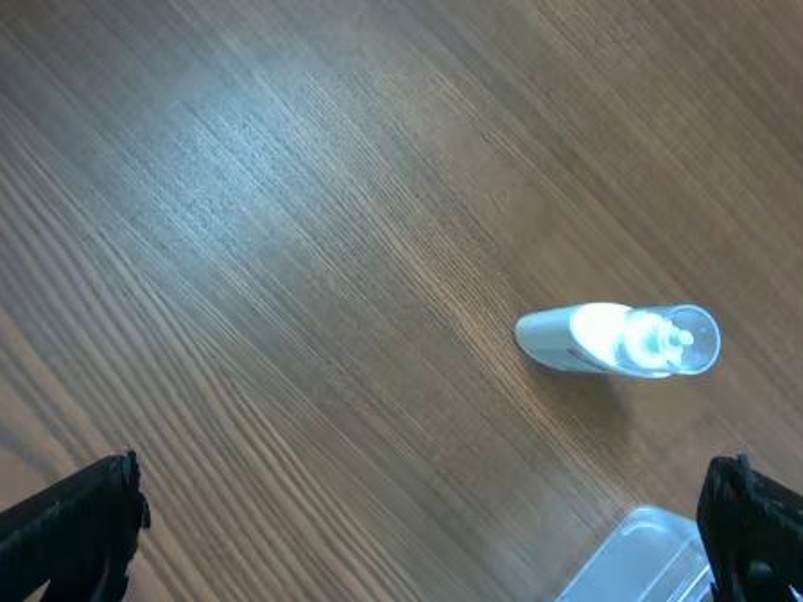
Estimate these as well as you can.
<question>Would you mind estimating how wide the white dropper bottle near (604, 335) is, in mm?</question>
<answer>That'd be about 33 mm.</answer>
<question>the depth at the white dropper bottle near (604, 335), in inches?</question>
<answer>About 11.1 in.</answer>
